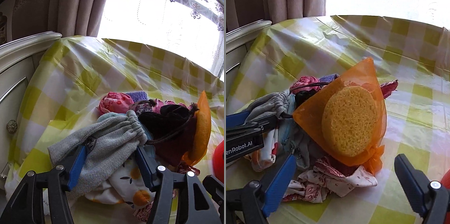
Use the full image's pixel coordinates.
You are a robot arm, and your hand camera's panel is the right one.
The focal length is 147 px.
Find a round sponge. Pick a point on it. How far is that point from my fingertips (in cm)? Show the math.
Where the fingertips would meet: pixel (346, 154), depth ≈ 12.9 cm
Round sponge: pixel (350, 121), depth ≈ 15.1 cm
Ahead = object depth - fingertip depth = 15.1 - 12.9 = 2.2 cm
Right of the fingertips ≈ 0.4 cm
Down from the fingertips ≈ -2.9 cm
Straight-line distance = √(ahead² + right² + down²) = √(2.2² + 0.4² + (-2.9)²) = 3.7 cm
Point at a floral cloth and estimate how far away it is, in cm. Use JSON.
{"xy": [329, 180], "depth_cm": 16.0}
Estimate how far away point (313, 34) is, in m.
0.370
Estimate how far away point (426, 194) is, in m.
0.064
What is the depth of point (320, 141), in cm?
14.4
